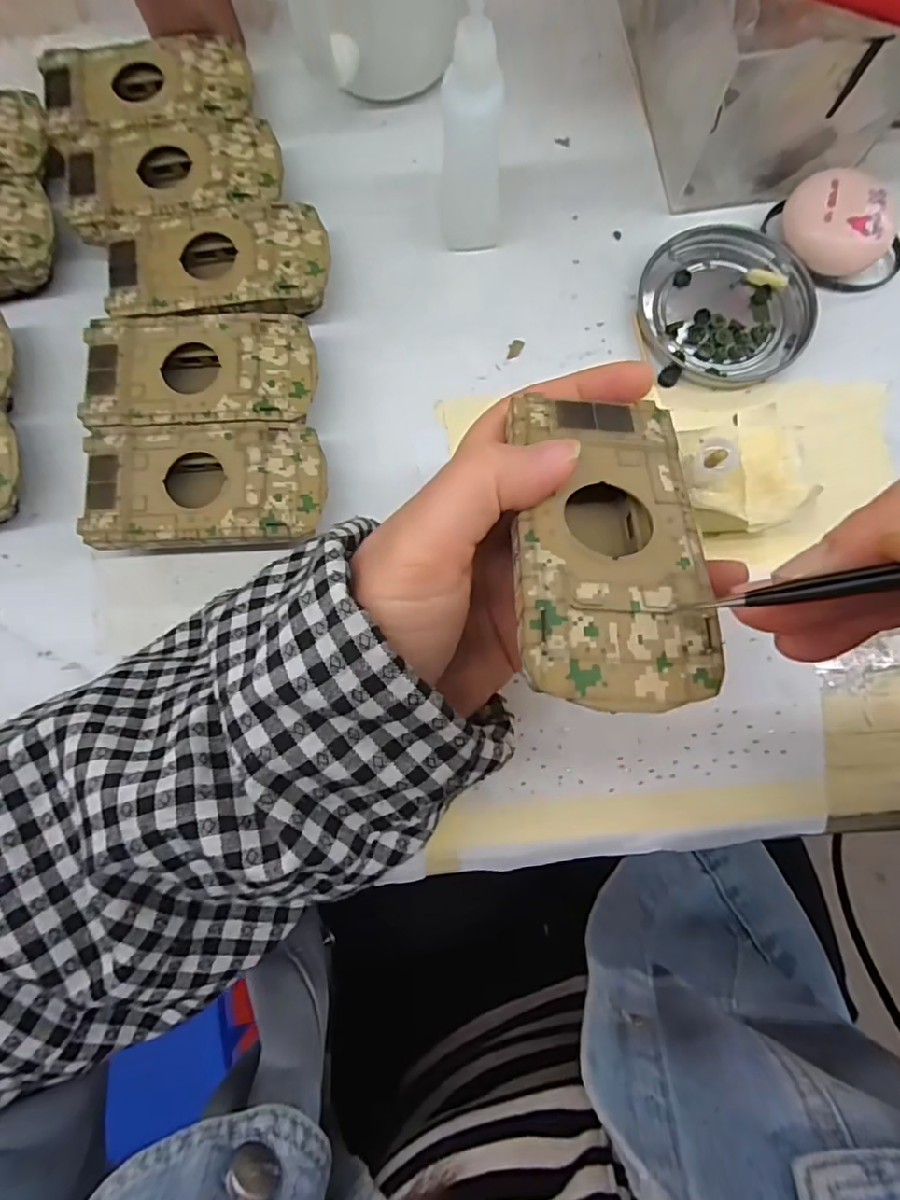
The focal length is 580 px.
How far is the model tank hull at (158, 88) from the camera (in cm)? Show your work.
Opposite edges: (44, 98), (250, 70)
Real span ≈ 10.3 cm
Apparent span = √((250 - 44)² + (98 - 70)²) = 208 px
Distance = focal length × real span / apparent span = 580 × 10.3 / 208 = 28.7 cm
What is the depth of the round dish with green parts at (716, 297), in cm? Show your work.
Opposite edges: (636, 308), (818, 308)
Real span ≈ 8.5 cm
Apparent span = 818 - 636 = 182 px
Distance = focal length × real span / apparent span = 580 × 8.5 / 182 = 27.1 cm
